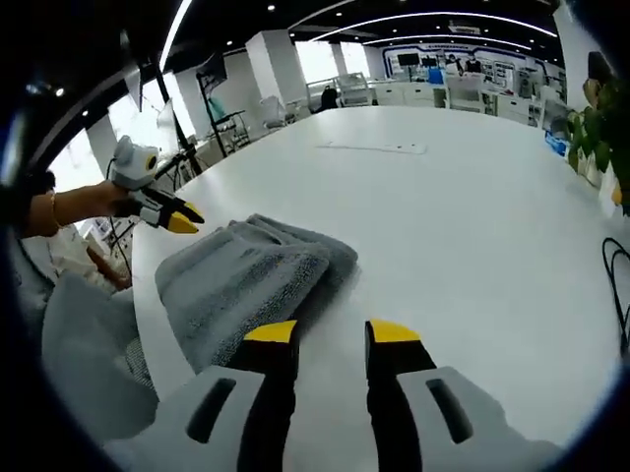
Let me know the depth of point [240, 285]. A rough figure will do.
Approximately 17 cm.
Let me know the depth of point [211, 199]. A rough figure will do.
Approximately 45 cm.
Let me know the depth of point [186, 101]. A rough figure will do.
Approximately 316 cm.
